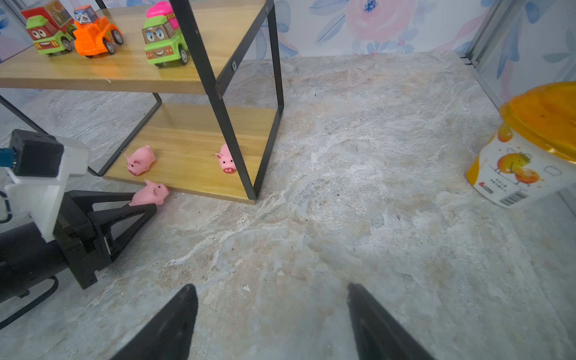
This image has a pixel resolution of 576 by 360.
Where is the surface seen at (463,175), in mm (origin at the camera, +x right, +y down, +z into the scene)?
(269, -6, 282)

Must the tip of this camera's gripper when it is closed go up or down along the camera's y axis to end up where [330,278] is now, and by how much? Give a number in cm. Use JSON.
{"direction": "down", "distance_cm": 5.5}

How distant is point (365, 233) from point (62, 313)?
0.379 metres

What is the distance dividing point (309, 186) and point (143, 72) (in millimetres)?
231

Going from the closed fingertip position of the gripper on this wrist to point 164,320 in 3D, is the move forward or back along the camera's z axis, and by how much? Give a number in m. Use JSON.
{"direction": "back", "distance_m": 0.024}

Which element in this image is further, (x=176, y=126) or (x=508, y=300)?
(x=176, y=126)

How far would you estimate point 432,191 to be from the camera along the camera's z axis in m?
0.274

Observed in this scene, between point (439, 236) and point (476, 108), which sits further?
point (476, 108)

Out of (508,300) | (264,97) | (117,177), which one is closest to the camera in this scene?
(508,300)

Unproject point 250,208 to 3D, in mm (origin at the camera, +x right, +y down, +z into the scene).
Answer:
(-33, 39, 293)

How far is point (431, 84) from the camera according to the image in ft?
1.324

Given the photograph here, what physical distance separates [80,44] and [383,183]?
384mm

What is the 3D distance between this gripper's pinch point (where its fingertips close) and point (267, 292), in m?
0.152

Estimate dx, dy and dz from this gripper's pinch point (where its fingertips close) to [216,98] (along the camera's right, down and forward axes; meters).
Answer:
(-0.044, -0.112, 0.068)

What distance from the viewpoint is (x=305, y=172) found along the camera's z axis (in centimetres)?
31.8

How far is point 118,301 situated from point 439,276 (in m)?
0.369

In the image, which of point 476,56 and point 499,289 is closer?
point 499,289

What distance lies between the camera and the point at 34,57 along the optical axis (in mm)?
236

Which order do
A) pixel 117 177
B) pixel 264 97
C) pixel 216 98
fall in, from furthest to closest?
pixel 264 97 → pixel 117 177 → pixel 216 98

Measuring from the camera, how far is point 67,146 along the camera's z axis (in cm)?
18.2

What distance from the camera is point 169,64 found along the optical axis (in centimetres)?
18.1

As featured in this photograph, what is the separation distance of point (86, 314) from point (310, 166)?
13.30 inches

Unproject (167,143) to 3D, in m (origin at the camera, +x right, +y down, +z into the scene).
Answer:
(-0.196, -0.063, 0.379)

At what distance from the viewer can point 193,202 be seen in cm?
31.1

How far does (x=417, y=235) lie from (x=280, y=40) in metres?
0.529

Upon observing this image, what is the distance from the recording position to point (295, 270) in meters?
0.239

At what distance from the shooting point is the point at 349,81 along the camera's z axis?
1.452 feet
